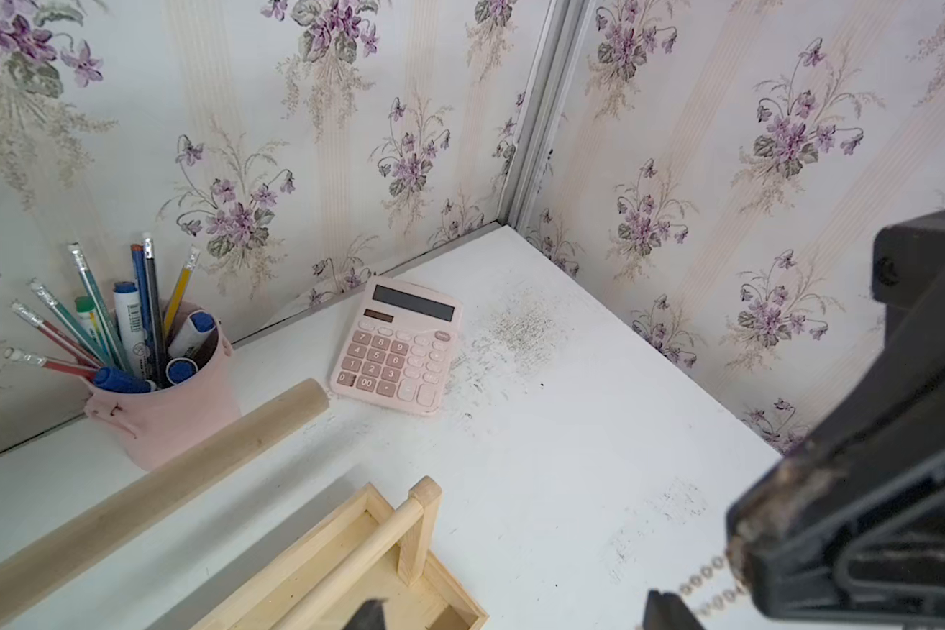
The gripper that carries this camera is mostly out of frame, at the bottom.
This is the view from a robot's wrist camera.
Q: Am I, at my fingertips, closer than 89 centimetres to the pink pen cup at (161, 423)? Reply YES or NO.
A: YES
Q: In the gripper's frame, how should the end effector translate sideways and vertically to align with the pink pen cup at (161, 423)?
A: left 28.1 centimetres, down 13.3 centimetres
